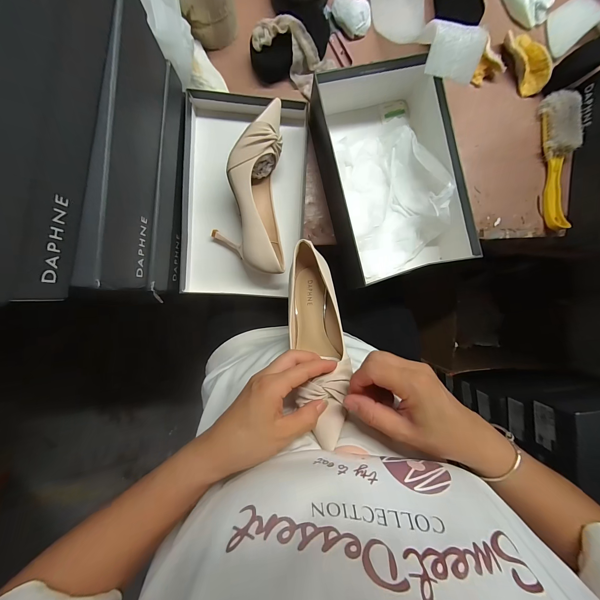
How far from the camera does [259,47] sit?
399 mm

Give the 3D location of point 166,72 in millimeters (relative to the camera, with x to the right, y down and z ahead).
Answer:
(-172, -294, 337)

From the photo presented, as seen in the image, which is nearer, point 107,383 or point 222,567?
point 222,567

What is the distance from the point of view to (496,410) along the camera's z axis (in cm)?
72.2

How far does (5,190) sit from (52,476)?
1.40 metres

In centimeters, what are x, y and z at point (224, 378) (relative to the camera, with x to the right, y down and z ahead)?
(-10.6, 10.9, 36.5)

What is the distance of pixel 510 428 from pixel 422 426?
0.70 m

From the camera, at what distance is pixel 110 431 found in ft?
3.70

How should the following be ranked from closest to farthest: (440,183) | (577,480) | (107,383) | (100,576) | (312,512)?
1. (312,512)
2. (100,576)
3. (440,183)
4. (577,480)
5. (107,383)

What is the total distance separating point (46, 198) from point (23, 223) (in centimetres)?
2.9

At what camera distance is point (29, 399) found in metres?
1.00

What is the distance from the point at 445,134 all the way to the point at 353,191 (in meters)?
0.15

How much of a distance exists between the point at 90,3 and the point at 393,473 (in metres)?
0.46

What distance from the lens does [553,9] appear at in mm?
457

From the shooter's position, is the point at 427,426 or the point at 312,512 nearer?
the point at 312,512

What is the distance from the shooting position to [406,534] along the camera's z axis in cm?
17.4

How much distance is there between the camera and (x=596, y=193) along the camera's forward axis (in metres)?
0.42

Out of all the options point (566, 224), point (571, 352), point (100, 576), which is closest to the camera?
point (100, 576)

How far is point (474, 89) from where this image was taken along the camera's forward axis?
1.490 ft

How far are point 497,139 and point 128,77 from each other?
22.68 inches

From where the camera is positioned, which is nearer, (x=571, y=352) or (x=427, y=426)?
(x=427, y=426)

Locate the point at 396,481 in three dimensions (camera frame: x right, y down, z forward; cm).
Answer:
(7.5, 14.1, 20.3)

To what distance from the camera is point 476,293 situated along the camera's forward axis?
3.371 feet
